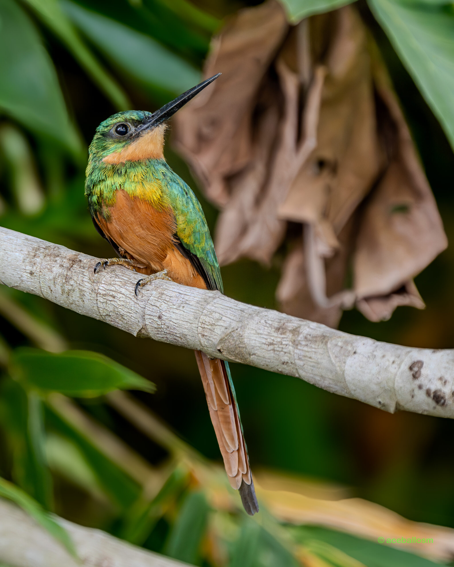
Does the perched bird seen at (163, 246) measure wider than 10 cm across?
no
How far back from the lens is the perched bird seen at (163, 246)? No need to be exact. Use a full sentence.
The image puts the perched bird seen at (163, 246) at a depth of 41 cm.
